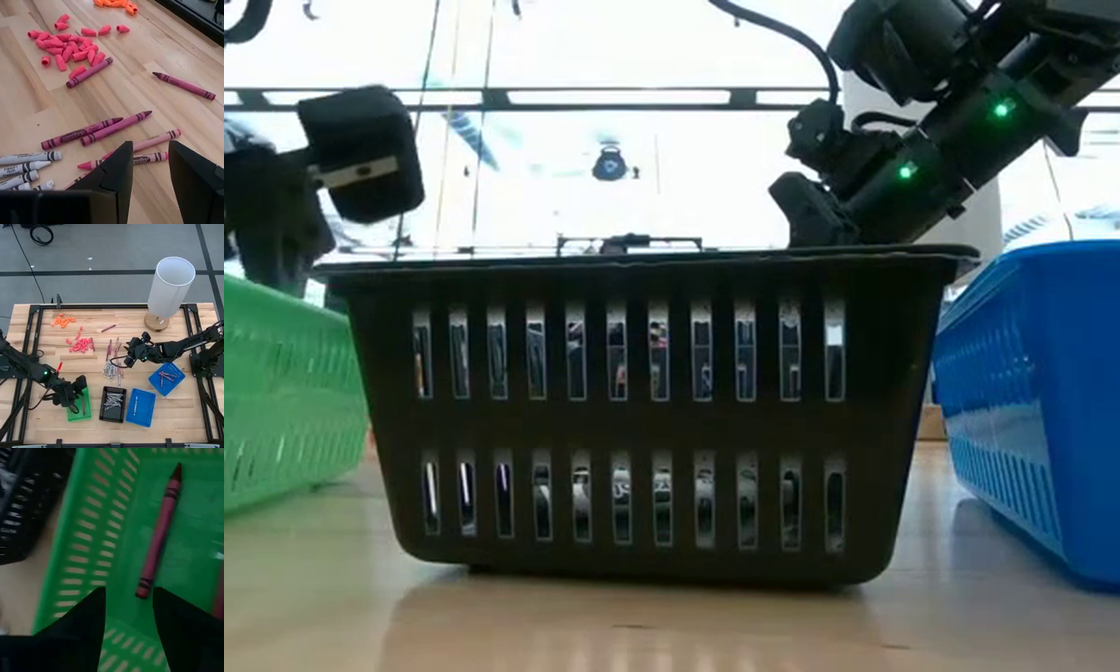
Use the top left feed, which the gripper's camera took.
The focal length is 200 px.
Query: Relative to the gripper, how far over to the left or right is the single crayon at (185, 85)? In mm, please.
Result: right 59 mm
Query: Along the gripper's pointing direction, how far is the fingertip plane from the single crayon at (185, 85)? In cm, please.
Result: approx. 17.7 cm
